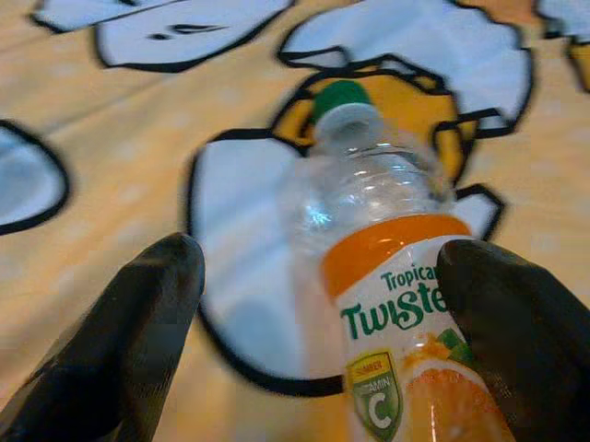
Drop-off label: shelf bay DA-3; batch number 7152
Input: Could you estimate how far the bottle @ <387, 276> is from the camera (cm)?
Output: ~10.4 centimeters
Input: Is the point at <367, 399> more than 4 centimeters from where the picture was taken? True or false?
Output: true
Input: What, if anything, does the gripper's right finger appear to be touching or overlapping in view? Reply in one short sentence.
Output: The right finger overlaps the side of the Tropicana Twister drink in view.
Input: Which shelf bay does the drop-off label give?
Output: Shelf bay DA-3
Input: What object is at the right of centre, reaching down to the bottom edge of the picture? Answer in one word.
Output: Bottle
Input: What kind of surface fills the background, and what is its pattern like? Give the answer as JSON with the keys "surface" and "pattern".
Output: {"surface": "fabric", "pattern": "cartoon-like shapes with thick black outlines"}
